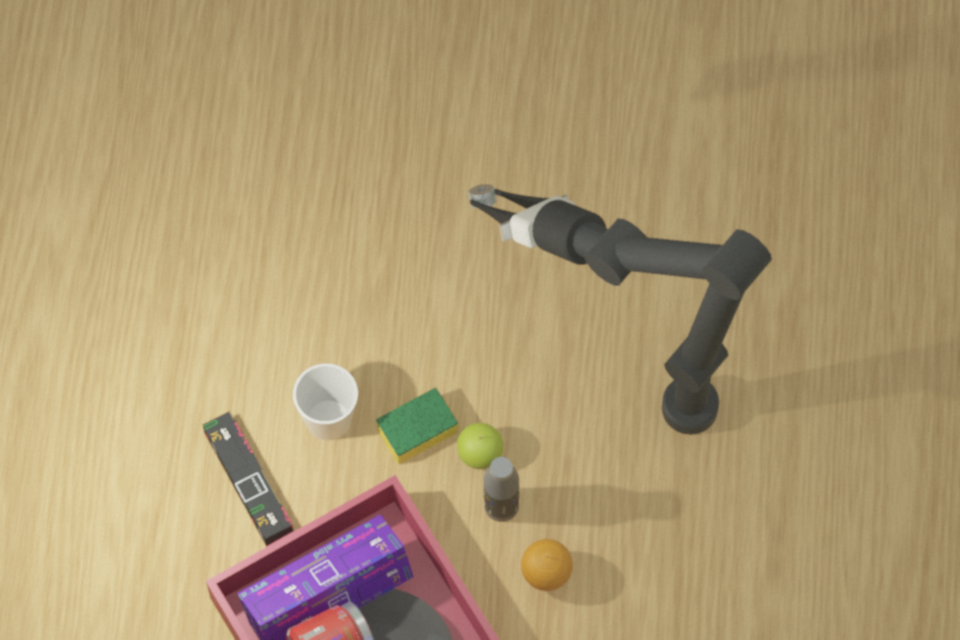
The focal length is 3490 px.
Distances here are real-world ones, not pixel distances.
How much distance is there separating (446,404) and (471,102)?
0.49 m

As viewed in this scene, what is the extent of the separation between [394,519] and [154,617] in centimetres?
35.9

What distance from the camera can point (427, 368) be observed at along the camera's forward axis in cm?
496.2

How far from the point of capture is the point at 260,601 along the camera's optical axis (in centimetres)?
473.3

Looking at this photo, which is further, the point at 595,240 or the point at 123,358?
the point at 123,358

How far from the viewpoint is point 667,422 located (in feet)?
16.13

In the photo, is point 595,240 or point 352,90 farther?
point 352,90

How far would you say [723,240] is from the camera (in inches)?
198.29

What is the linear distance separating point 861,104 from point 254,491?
1068 mm

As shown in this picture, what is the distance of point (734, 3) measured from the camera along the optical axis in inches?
204.20

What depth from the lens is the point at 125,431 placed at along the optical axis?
4.93 meters

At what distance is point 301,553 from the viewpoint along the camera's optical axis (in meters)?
4.85

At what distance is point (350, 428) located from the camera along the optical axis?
4.93 meters

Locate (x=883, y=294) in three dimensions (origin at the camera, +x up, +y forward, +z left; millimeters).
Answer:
(37, 5002, -578)

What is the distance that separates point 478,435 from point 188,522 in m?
0.42

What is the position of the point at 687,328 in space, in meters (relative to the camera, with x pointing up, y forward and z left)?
(-0.012, 4.983, -0.296)
